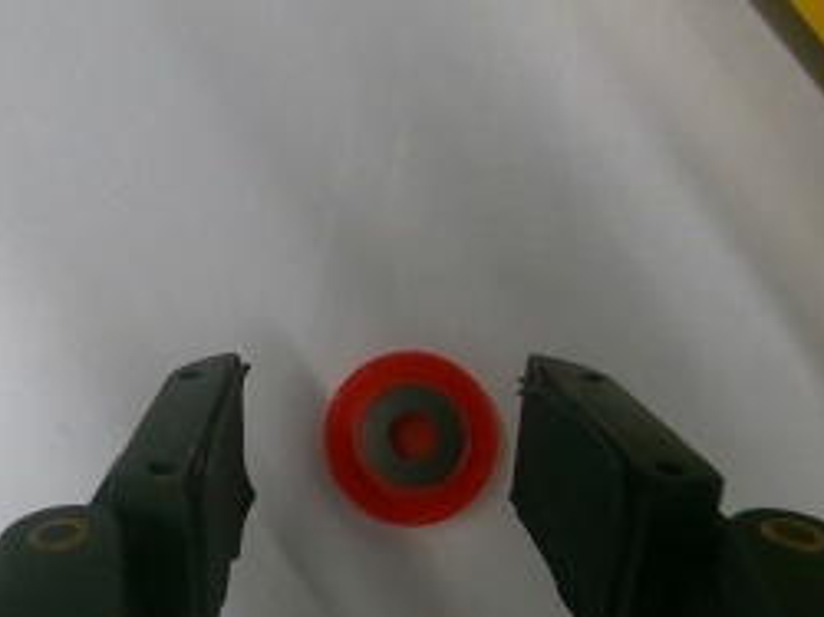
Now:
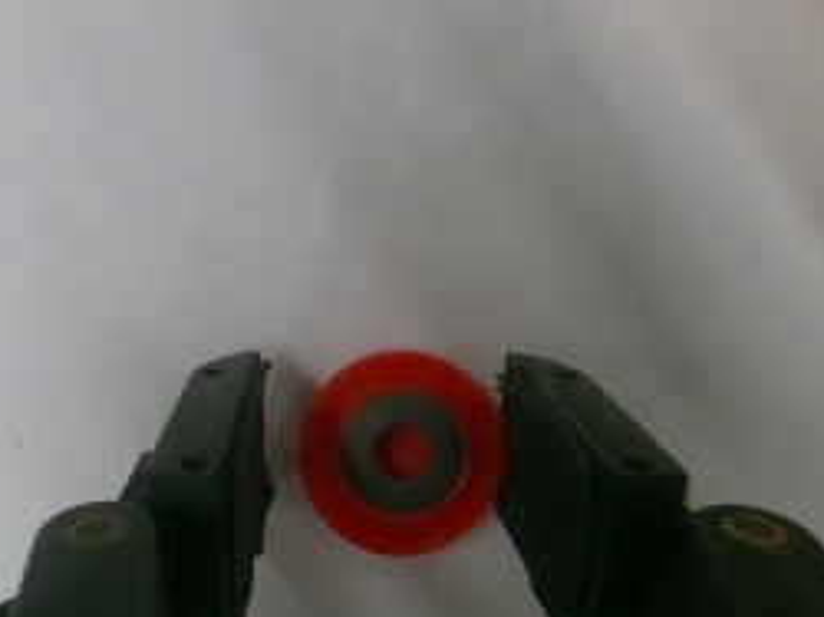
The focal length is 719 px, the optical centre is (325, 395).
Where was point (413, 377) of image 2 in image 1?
[418, 372]
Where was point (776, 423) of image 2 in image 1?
[720, 419]
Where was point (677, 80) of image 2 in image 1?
[628, 137]
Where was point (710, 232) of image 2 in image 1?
[659, 260]
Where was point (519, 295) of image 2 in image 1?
[503, 309]
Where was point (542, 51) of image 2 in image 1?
[518, 111]
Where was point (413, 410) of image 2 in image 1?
[418, 400]
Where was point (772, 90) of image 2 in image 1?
[704, 147]
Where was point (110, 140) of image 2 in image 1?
[157, 172]
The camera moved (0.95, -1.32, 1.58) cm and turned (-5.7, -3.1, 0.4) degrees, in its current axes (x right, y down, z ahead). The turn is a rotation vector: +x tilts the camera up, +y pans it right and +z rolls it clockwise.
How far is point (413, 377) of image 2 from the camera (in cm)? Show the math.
Same point in image 1: (418, 372)
Lens distortion: small
With the camera's turn undone = (418, 372) rotated by (5.7, 3.1, -0.4) degrees = (458, 299)
Shift in y = 299 - 377 = -78 px
Pixels from centre = 299 - 395 = -96 px
Depth = (focal length * move down - pixels from centre * move ahead) / shift = (719 * (-1.32) - (-96) * 1.58) / (-78) = (-949.08 - (-151.68)) / (-78) = -797.4 / (-78) = 10.2 cm
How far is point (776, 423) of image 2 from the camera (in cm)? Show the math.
Same point in image 1: (720, 419)
Lens distortion: small
With the camera's turn undone = (720, 419) rotated by (5.7, 3.1, -0.4) degrees = (773, 344)
Shift in y = 344 - 423 = -79 px
Pixels from centre = 344 - 395 = -51 px
Depth = (focal length * move down - pixels from centre * move ahead) / shift = (719 * (-1.32) - (-51) * 1.58) / (-79) = (-949.08 - (-80.58)) / (-79) = -868.5 / (-79) = 11.0 cm
